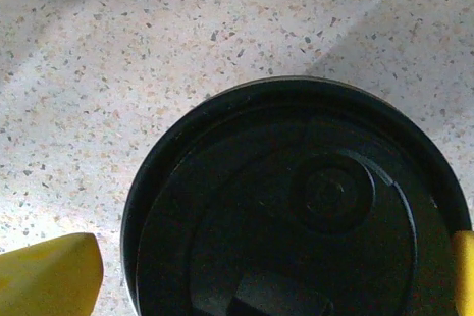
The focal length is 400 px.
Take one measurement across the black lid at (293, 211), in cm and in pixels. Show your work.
Physical span ≈ 8.3 cm
Edges: (125, 211), (467, 211)
Span in the image = 467 - 125 = 342 px
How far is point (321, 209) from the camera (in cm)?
8.7
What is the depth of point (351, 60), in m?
0.202
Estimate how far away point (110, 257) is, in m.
0.220
